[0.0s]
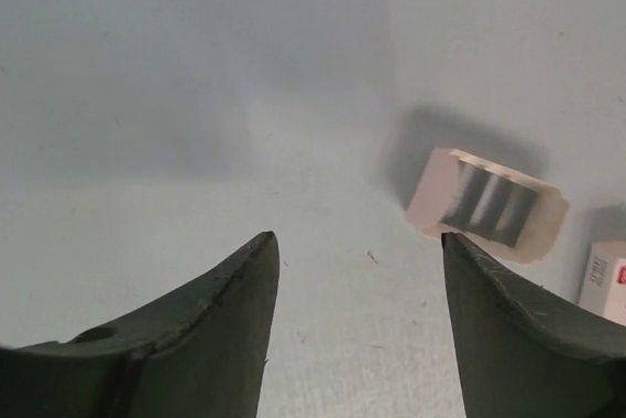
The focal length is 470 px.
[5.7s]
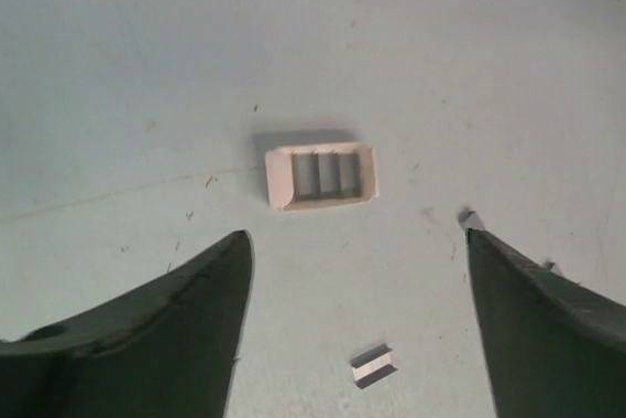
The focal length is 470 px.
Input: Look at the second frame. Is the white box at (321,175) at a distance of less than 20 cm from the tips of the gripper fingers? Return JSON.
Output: {"estimate": true}
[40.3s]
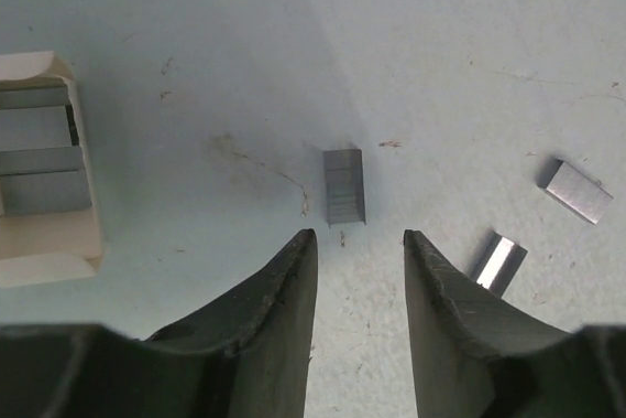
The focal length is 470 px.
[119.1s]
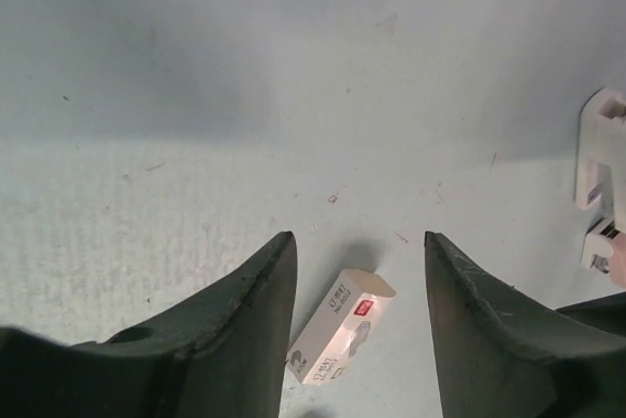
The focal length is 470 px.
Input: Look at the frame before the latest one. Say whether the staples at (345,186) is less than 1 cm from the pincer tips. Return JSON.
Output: {"estimate": false}
